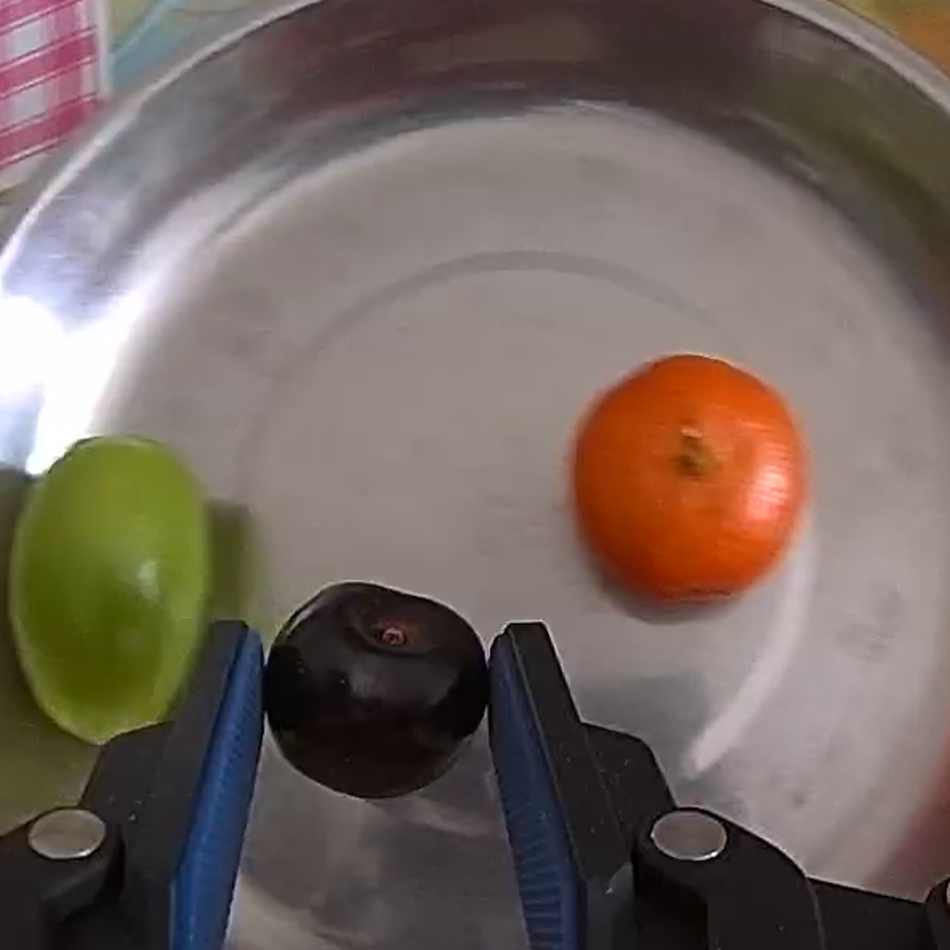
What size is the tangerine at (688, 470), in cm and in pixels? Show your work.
True span ≈ 3.9 cm
Endpoints: (674, 356), (704, 598)
Span in pixels = √((704 − 674)² + (598 − 356)²) = 244 px
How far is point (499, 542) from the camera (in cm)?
18.3
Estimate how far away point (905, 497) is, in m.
0.164
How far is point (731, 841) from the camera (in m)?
0.077
